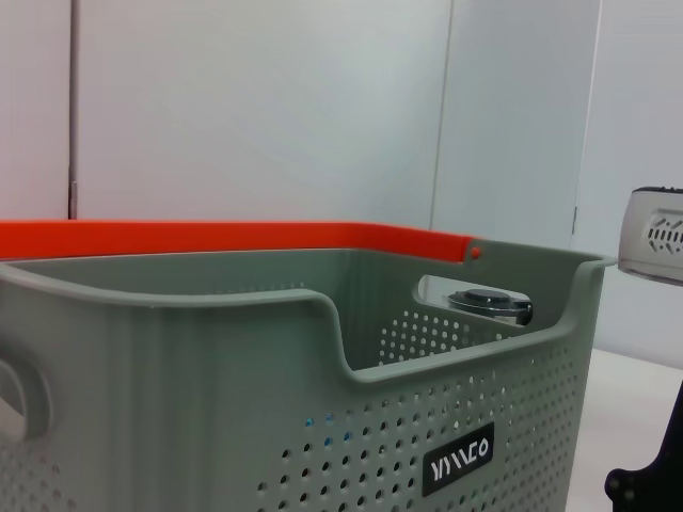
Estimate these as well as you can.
Operator: What depth does the camera see the point at (660, 181) at? Spell it out.
Robot: Ninety-two centimetres.
Operator: how much farther is the point at (396, 234) compared to the point at (46, 180)
Spell it out.
Robot: Thirteen centimetres.
Operator: From the camera, how far is the point at (258, 117)? Spell it out.
Robot: Fifty-five centimetres.
Operator: What is the distance between the camera and the point at (26, 75)? Spell it out.
Robot: Forty-two centimetres.
Operator: Is the point at (442, 410) or is the point at (258, 164) the farther one from the camera?
Robot: The point at (258, 164).
Operator: Measure the straight-line distance from the point at (442, 410) to the point at (258, 164). Spell it out.
Robot: Thirty-two centimetres.
